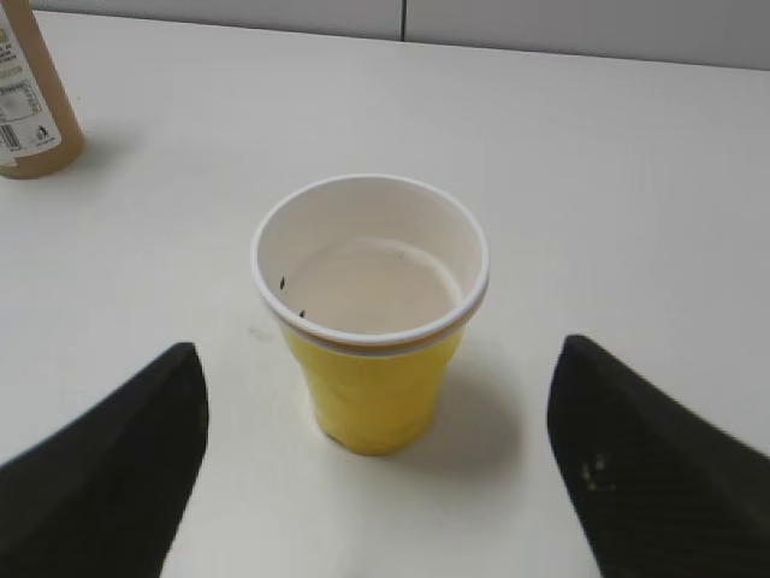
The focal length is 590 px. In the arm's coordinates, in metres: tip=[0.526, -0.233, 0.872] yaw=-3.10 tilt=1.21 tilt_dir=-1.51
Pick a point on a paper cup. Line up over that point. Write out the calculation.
Paper cup: pixel (369, 264)
Where the gripper would land: (392, 560)
Offset right in the image ≈ -0.005 m
Offset up in the image ≈ 0.078 m
Image right, in the arm's axes = (cos(yaw), sin(yaw)) = (cos(-3.10), sin(-3.10)) = (-0.999, -0.042)
Image up, in the arm's axes = (-sin(yaw), cos(yaw)) = (0.042, -0.999)
Move = offset right × image right + offset up × image up = -0.005 × (-0.999, -0.042) + 0.078 × (0.042, -0.999) = (0.008, -0.078) m
Target = tip + move = (0.526, -0.233) + (0.008, -0.078) = (0.534, -0.311) m
Distance to move = √(0.008² + (-0.078)²) = 0.078 m
Lined up to begin with (within 0.02 m)? 0.078 ≥ 0.02, so no
